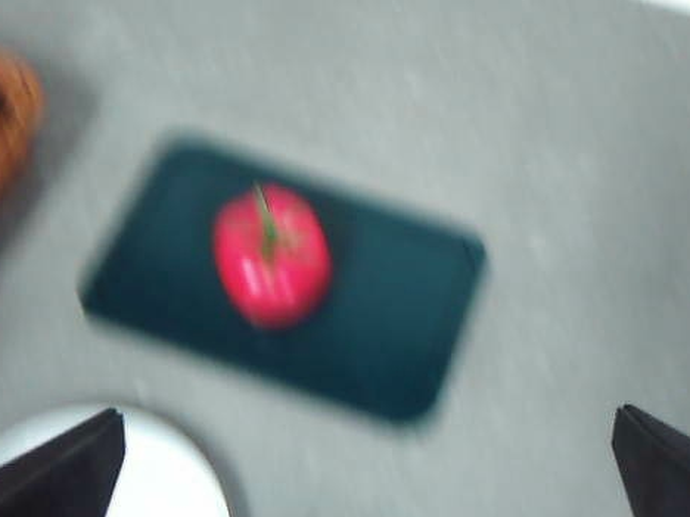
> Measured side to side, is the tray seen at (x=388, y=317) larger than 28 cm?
no
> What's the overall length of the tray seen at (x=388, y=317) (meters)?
0.260
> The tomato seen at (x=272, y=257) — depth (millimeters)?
424
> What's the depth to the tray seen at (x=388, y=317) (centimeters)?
48.3
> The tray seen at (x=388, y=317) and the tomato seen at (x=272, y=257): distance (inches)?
4.2
